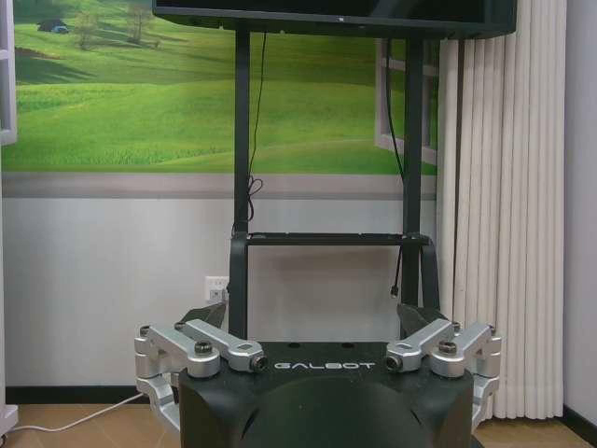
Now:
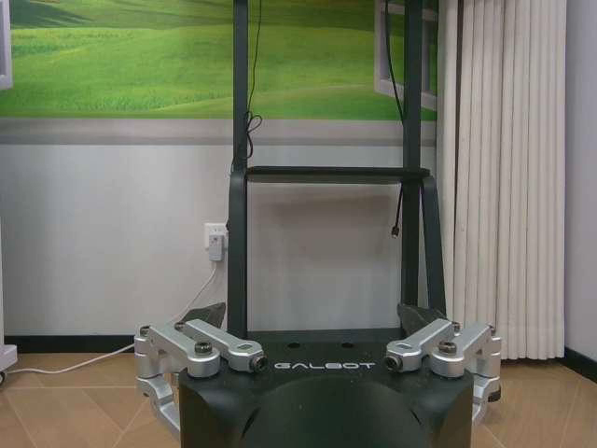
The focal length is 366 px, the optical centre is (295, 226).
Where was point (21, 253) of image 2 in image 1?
[24, 305]
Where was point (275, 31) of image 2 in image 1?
[276, 86]
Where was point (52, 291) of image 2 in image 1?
[54, 342]
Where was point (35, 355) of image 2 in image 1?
[36, 407]
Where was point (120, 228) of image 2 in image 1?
[122, 280]
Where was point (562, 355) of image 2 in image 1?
[560, 414]
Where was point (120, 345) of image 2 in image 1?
[123, 397]
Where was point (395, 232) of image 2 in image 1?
[394, 292]
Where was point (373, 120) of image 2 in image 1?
[373, 174]
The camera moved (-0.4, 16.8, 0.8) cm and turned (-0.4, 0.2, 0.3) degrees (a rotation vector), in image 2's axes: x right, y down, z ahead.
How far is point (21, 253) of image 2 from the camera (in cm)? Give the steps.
Match in image 1: (24, 305)
Lens distortion: small
With the camera's turn undone = (24, 305) rotated by (0.4, -0.2, -0.3) degrees = (23, 304)
Parallax in y = 304 - 253 = 51 px
Pixels from centre = 304 - 226 = 78 px
Depth = (focal length * move down - pixels from centre * move ahead) / parallax = (366 * 16.8 - 78 * 0.8) / 51 = (6148.8 - 62.4) / 51 = 6086.4 / 51 = 119.3 cm
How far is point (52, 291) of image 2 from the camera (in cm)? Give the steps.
Match in image 1: (54, 342)
Lens distortion: small
With the camera's turn undone = (54, 342) rotated by (0.4, -0.2, -0.3) degrees = (53, 341)
Parallax in y = 341 - 291 = 50 px
Pixels from centre = 341 - 226 = 115 px
Depth = (focal length * move down - pixels from centre * move ahead) / parallax = (366 * 16.8 - 115 * 0.8) / 50 = (6148.8 - 92) / 50 = 6056.8 / 50 = 121.1 cm
